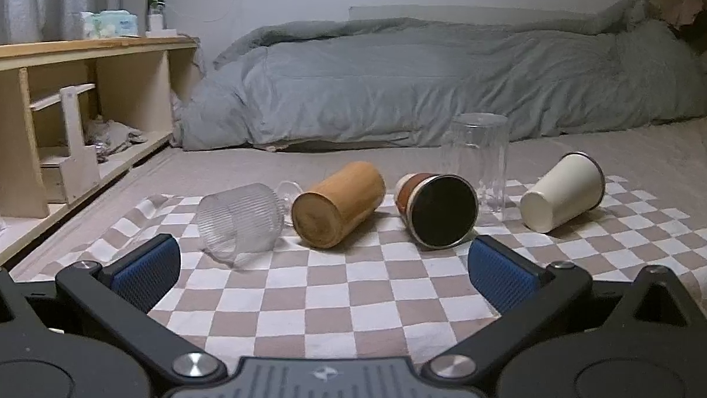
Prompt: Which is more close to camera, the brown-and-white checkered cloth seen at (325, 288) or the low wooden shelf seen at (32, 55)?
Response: brown-and-white checkered cloth

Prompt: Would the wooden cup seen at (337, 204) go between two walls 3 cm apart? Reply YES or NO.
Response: NO.

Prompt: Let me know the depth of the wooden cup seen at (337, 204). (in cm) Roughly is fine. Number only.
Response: 47

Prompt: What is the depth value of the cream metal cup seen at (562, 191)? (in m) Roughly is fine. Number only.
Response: 0.46

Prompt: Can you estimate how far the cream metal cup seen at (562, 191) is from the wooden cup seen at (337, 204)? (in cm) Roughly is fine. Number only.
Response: 27

